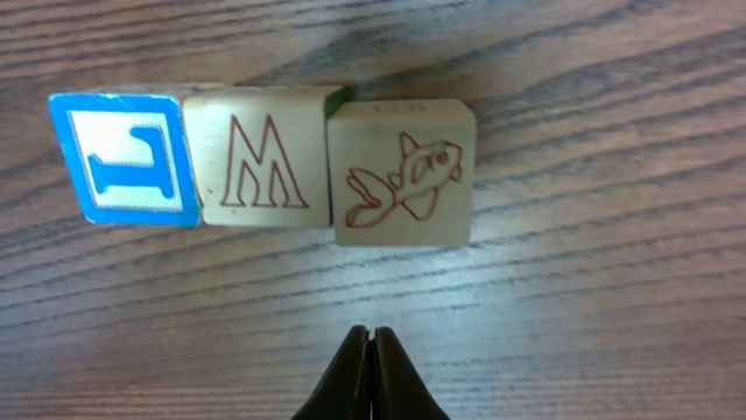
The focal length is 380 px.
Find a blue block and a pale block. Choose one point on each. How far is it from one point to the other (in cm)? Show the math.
Blue block: at (120, 132), depth ≈ 8.1 cm
Pale block: at (402, 141), depth ≈ 7.7 cm
Difference across the image ≈ 6.1 cm
Depth difference = 8.1 − 7.7 = 0.4 cm
Distance = √(difference across the image² + depth difference²) = √(6.1² + 0.4²) = 6.1 cm
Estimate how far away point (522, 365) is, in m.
0.134
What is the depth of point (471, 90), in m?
0.100
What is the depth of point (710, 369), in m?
0.127
